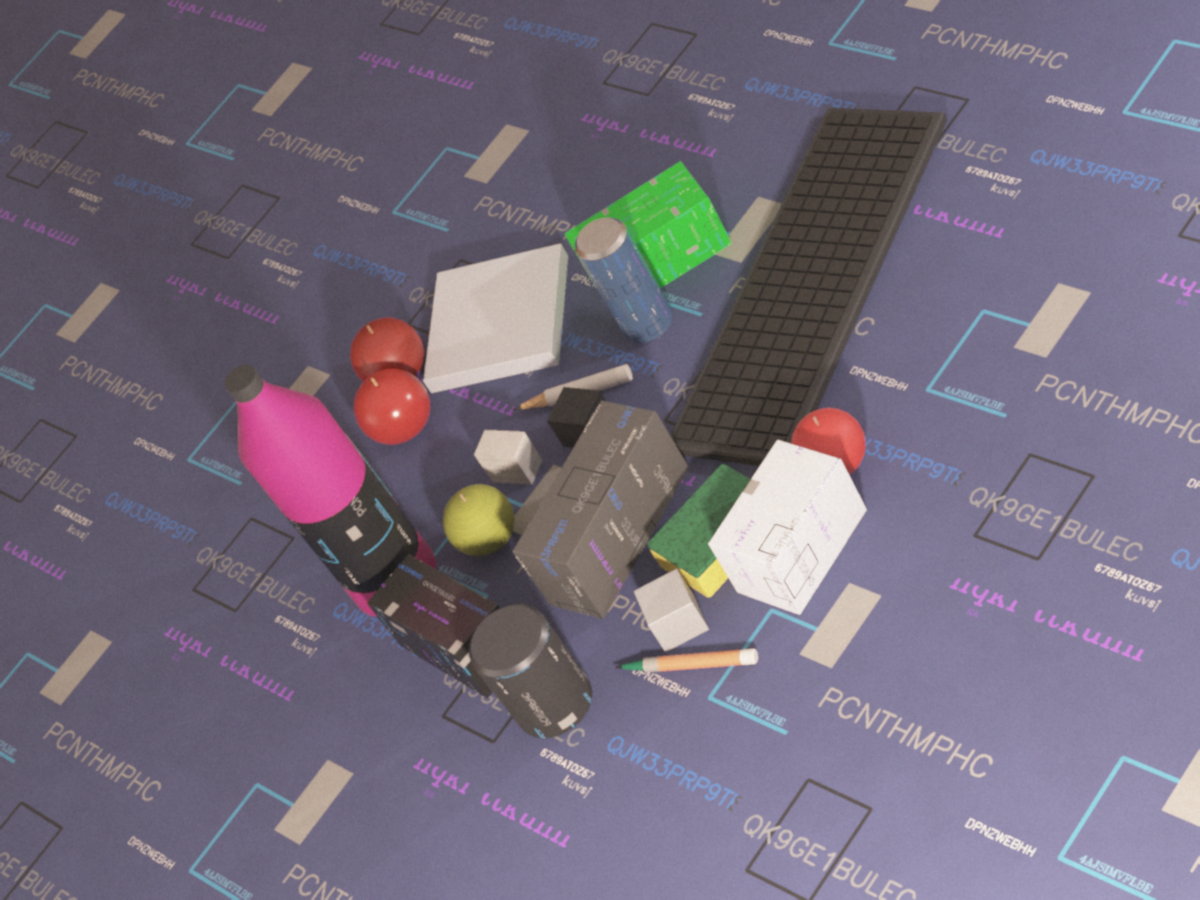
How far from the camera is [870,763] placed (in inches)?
80.34

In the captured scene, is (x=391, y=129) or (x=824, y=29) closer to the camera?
(x=824, y=29)

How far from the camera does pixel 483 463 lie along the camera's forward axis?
237.4 cm

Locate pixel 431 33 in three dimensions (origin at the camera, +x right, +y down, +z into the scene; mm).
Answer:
(-195, -482, 2872)

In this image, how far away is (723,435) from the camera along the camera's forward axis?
2298 millimetres

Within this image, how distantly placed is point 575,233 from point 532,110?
11.87 inches

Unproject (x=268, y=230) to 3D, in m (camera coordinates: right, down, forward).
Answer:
(-0.369, -0.245, 2.765)

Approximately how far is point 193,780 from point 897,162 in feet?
2.951

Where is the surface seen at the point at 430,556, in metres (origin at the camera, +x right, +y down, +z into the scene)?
(-0.161, 0.101, 2.351)

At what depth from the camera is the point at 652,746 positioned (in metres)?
2.135

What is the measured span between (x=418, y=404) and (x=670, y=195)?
0.322 metres

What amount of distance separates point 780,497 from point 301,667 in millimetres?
509

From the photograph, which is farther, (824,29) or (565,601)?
(824,29)

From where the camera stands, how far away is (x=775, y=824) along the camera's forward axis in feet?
6.692

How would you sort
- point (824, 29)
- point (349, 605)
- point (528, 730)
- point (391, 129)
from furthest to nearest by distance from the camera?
point (391, 129) > point (824, 29) > point (349, 605) > point (528, 730)

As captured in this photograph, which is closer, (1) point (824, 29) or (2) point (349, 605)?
(2) point (349, 605)

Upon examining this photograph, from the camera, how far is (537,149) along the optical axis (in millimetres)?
2674

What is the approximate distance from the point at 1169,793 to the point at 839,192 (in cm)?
75.8

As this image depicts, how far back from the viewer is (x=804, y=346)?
232.7 cm

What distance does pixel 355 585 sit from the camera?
2.309 metres

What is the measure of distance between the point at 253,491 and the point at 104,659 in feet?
0.737

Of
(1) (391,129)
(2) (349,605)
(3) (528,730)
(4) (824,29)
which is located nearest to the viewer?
(3) (528,730)

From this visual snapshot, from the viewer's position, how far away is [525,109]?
2723 millimetres
